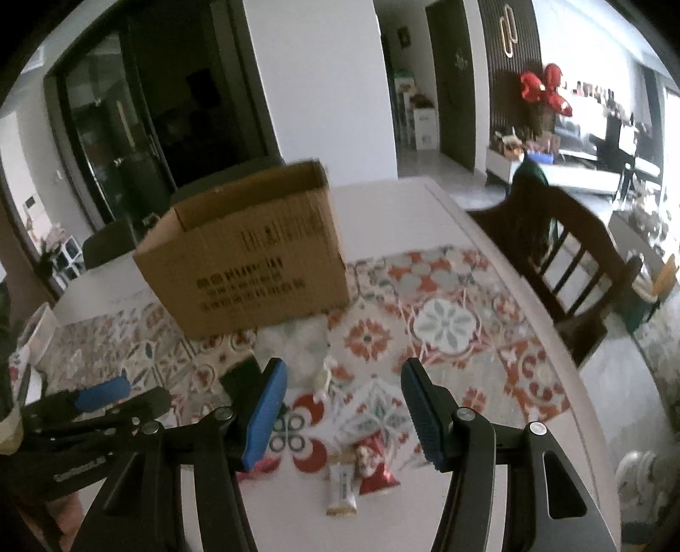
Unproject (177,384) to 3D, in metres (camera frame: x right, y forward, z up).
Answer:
(-0.219, 0.277, -0.120)

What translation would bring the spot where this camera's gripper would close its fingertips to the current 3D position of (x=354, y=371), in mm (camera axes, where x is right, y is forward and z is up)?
(10, 134, -45)

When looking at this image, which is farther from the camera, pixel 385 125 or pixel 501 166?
pixel 501 166

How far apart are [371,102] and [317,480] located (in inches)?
55.47

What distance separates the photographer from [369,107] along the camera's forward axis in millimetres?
1063

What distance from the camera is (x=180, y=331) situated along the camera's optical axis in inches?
13.57

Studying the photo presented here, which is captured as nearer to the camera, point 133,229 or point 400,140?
point 133,229

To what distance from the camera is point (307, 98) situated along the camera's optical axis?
3.281 feet

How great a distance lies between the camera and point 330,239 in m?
0.253

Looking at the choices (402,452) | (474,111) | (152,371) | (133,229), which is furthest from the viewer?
(474,111)

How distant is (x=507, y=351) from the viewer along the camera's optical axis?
24.2cm

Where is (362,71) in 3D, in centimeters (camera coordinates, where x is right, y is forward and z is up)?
(8.8, 92.3, 105.7)

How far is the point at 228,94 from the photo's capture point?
3.470 feet

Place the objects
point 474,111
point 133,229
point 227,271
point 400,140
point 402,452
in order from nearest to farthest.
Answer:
point 402,452 → point 227,271 → point 133,229 → point 474,111 → point 400,140

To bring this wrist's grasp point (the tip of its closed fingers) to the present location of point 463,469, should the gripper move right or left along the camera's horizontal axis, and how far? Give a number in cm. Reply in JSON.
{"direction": "right", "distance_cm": 2.7}

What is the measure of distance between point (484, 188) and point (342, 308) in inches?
95.87

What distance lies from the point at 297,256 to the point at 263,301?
7.3 centimetres

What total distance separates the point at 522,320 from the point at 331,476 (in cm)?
27.0

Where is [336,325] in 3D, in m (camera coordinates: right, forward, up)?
(-0.009, 0.311, -0.039)

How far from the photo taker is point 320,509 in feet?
0.547

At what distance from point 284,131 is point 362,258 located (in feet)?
3.563

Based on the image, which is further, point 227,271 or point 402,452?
point 227,271

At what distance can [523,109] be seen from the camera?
1528 mm

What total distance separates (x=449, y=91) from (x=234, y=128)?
8.090 ft

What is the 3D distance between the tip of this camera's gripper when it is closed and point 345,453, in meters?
0.128

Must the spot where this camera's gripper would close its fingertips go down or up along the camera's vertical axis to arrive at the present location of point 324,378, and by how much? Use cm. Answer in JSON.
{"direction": "down", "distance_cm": 5.0}

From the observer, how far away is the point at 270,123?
1.063 metres
